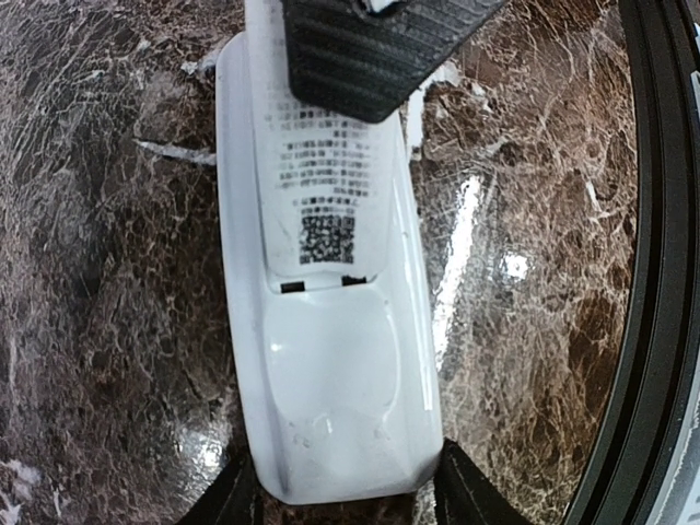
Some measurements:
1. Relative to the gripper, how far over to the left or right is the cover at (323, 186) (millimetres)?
Something like 5 millimetres left.
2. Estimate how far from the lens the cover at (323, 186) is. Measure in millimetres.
Its depth is about 63 millimetres.
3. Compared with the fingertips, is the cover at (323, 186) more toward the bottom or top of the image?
The cover at (323, 186) is closer to the top edge than the fingertips.
